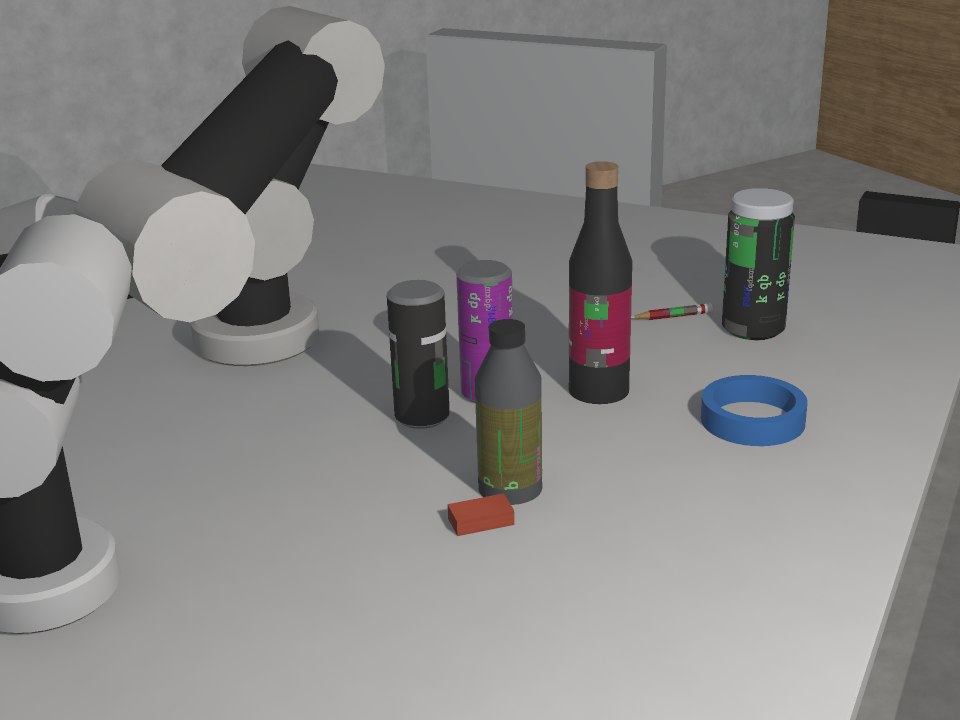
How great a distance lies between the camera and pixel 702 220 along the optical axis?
1703 millimetres

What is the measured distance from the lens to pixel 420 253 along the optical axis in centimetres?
162.3

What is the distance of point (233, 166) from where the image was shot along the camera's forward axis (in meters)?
1.073

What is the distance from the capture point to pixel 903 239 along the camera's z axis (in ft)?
5.310

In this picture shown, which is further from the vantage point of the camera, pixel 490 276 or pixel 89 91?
pixel 89 91

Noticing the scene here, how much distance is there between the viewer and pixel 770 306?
4.402 feet

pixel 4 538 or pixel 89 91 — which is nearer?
pixel 4 538

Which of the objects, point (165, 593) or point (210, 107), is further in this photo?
point (210, 107)

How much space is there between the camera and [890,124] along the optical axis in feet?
15.377

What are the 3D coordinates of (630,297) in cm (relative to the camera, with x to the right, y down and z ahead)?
(14.3, -5.9, 121.5)

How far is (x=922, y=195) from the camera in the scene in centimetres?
450.9

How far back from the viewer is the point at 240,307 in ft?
4.401

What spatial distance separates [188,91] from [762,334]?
265.1cm

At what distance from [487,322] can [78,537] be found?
1.400 ft

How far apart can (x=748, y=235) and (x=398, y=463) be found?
0.443 metres

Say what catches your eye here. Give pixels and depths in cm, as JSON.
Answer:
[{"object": "block", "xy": [480, 514], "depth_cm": 104.7}, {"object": "can", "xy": [479, 310], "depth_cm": 120.3}]

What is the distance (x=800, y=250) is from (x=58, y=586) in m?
1.013

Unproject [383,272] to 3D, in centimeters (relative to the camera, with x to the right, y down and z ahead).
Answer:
(-11.9, -10.8, 156.9)
